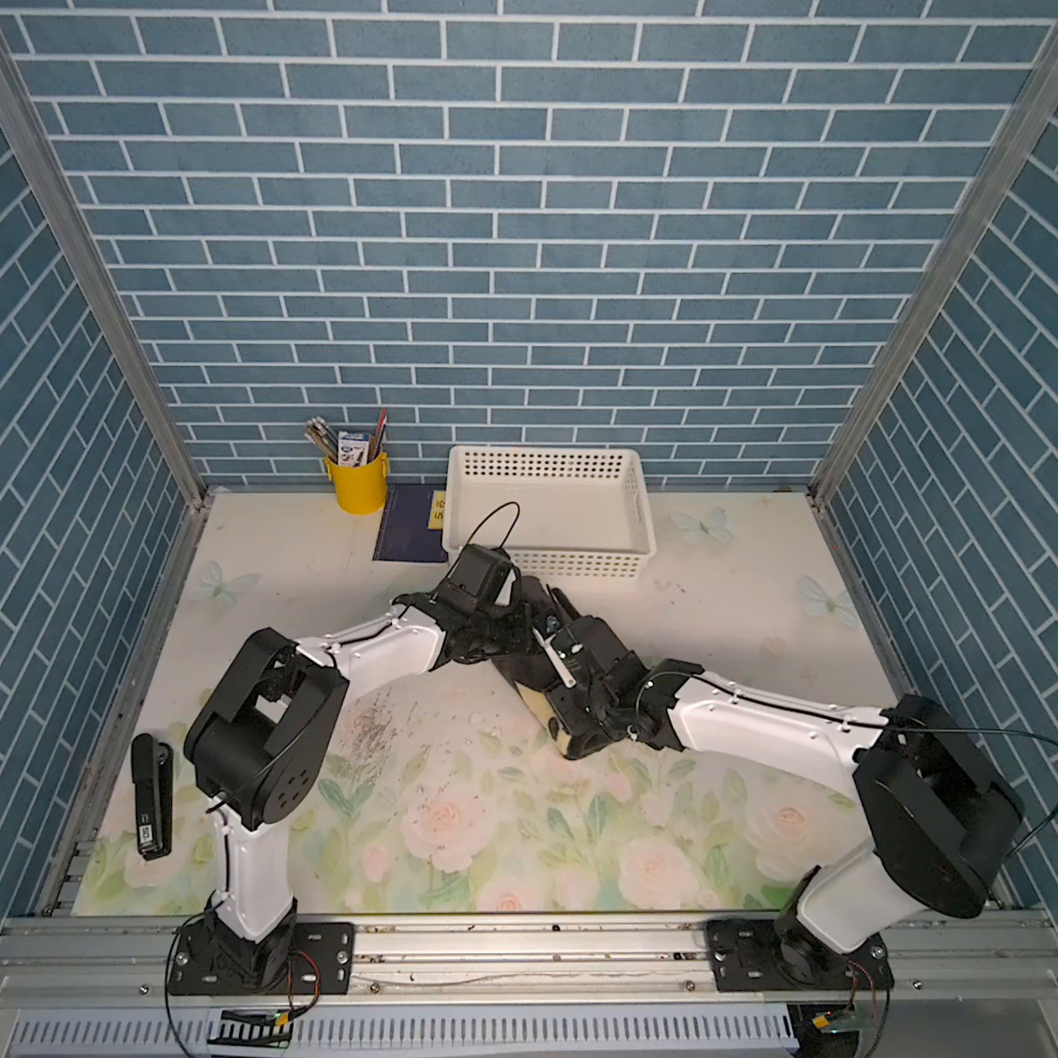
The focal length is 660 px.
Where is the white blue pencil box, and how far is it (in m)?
(354, 447), 1.070 m
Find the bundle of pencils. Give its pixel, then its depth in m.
(316, 430), 1.074 m
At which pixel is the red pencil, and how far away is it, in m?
(382, 420), 1.128 m
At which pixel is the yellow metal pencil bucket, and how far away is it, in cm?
(360, 490), 116.5 cm
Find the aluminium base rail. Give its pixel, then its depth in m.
(621, 995), 0.732 m
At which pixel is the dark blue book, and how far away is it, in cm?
(407, 505), 119.7 cm
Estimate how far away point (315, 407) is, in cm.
112.8
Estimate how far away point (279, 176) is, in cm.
84.6
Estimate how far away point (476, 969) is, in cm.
74.9
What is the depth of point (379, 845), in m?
0.836
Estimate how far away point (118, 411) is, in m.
1.016
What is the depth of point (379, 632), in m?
0.613
